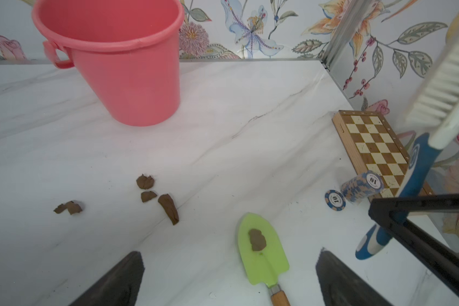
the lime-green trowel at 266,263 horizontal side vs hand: right
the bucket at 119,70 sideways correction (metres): left: 0.164
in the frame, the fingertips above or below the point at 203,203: below
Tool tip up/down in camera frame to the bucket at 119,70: up
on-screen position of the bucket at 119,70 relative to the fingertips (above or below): above
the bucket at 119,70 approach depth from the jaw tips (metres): 0.233
